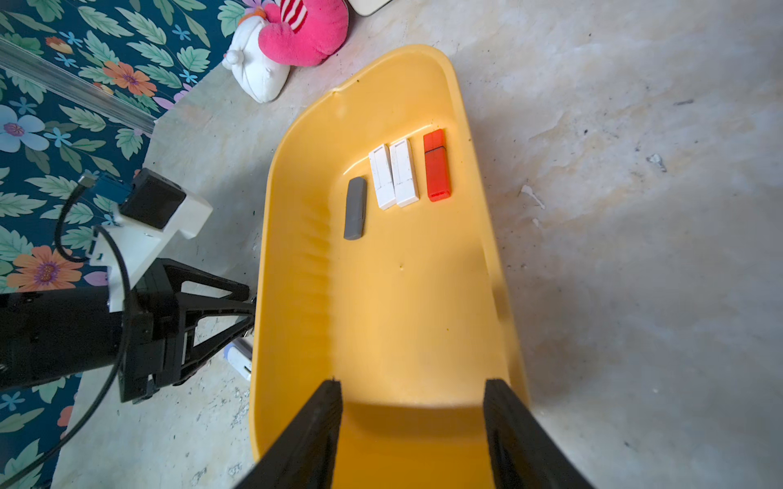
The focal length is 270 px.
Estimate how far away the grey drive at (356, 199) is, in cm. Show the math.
Physical size ≈ 5.6 cm
Edge pixels: (353, 240), (358, 177)
Size in the image = √((358 − 353)² + (240 − 177)²) = 63 px
Depth = focal length × physical size / size in the image = 270 × 5.6 / 63 = 24.0 cm
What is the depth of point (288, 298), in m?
0.204
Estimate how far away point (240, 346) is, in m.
0.282
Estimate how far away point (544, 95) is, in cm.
19.1
